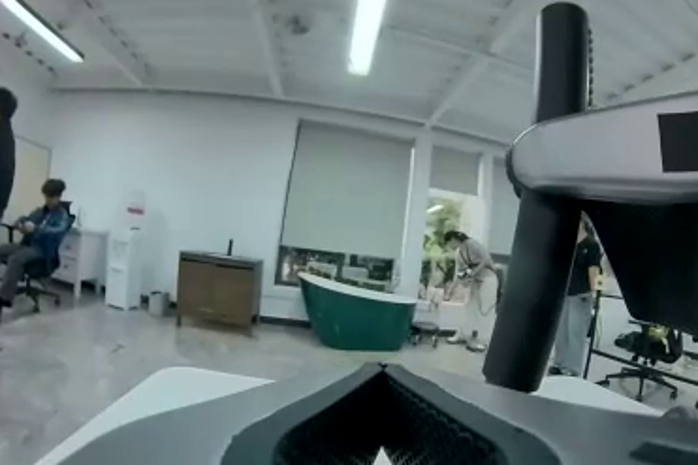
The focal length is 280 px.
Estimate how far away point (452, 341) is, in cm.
312.5
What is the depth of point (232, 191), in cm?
307.9
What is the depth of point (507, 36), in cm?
182.5
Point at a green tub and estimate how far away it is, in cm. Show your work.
Location: (360, 307)
Edges: (305, 306), (409, 331)
Apparent size = √((409 - 305)² + (331 - 306)²) = 107 px
Real size ≈ 105.9 cm
Distance = focal length × real size / apparent size = 280 × 105.9 / 107 = 277.1 cm
